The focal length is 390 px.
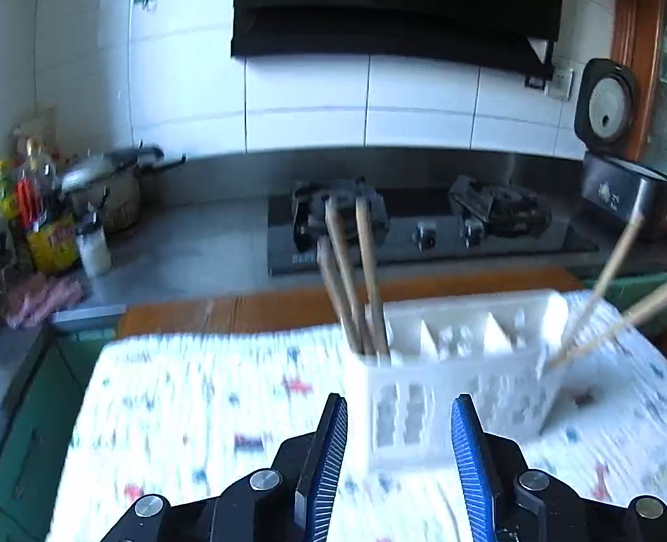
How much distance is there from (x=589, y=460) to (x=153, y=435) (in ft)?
1.482

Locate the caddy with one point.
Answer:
[458, 398]

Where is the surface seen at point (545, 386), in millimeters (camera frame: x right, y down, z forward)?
(179, 97, 288)

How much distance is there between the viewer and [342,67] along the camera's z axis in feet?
3.120

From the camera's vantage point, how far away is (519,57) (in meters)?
0.914

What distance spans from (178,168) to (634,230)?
1.030 meters

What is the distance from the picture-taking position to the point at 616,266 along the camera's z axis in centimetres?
25.4

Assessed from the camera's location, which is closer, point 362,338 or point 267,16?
point 362,338

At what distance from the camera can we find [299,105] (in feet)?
3.244

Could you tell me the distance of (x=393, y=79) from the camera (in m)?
0.983

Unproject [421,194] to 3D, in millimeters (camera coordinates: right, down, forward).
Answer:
(237, -214, 1052)

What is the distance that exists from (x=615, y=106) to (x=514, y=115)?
33.8 cm

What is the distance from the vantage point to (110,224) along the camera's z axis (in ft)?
2.771

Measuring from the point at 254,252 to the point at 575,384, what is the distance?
594 mm

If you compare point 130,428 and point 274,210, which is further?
point 274,210

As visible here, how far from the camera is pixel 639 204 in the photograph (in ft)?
2.548

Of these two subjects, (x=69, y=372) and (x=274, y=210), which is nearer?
(x=69, y=372)

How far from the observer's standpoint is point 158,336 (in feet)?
1.653
